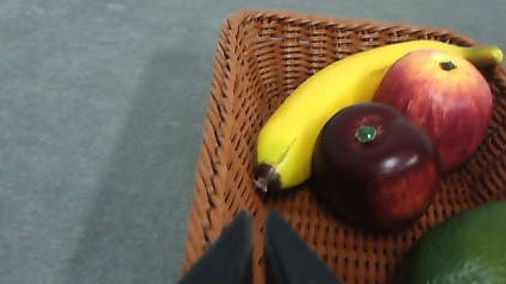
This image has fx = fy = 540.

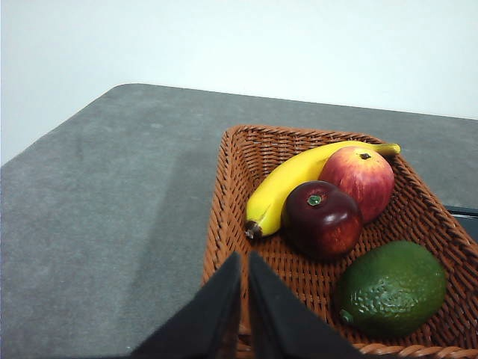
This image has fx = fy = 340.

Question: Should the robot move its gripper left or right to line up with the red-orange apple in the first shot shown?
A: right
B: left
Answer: A

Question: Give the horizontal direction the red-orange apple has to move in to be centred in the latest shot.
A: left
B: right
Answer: A

